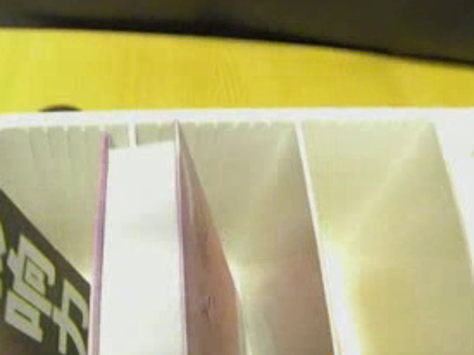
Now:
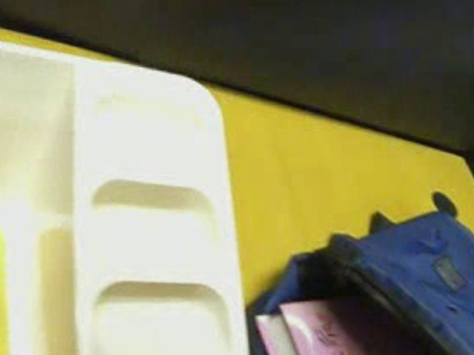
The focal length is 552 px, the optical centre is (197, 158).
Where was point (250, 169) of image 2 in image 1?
out of view
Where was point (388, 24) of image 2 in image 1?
out of view
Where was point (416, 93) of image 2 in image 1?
out of view
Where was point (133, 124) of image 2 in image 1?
out of view
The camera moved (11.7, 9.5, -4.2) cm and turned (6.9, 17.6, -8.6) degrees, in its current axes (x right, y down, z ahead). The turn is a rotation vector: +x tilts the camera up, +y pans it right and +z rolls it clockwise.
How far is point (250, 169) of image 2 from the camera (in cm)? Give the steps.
In image 1: out of view, so can't triangulate
Estimated depth ~ 65.6 cm
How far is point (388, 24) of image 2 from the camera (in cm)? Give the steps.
In image 1: out of view, so can't triangulate
Estimated depth ~ 62.8 cm
